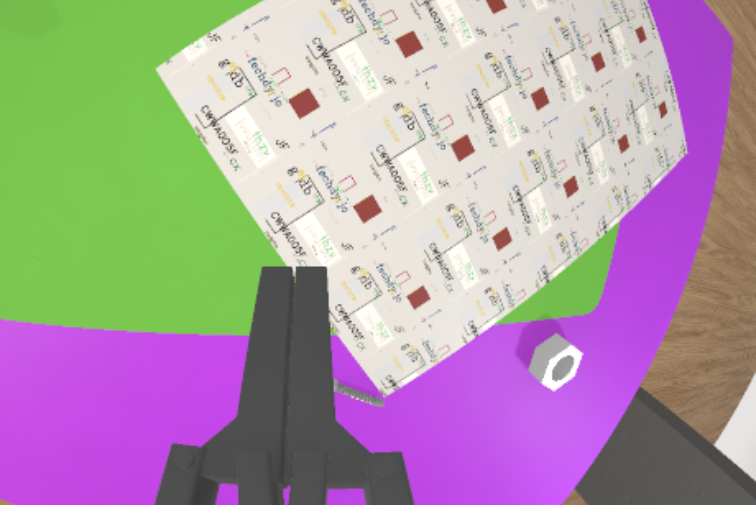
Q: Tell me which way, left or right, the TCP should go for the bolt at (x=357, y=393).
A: right
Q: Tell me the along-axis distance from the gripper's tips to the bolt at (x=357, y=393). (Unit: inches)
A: approximately 0.3 in
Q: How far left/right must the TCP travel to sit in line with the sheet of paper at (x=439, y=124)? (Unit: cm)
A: right by 6.2 cm
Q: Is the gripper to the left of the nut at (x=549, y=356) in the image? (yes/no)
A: yes
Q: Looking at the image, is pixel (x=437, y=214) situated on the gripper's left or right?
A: right
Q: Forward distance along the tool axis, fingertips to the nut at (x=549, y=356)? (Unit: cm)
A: approximately 2.4 cm
